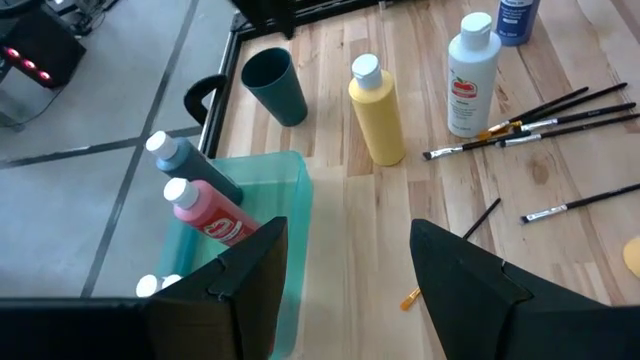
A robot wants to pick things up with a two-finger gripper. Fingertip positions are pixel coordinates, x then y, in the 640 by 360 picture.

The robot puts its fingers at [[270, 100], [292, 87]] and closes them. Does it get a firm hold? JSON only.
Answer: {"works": false, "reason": "too_narrow"}

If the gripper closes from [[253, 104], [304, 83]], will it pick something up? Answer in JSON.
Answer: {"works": true}

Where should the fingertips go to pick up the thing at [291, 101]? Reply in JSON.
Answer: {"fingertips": [[255, 110], [307, 77]]}

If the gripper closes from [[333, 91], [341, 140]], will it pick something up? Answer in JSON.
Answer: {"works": false, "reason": "misses"}

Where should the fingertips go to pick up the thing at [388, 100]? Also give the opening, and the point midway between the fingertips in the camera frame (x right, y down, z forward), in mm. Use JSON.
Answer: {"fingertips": [[344, 106], [404, 69]], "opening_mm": 75, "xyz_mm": [56, -101, 344]}

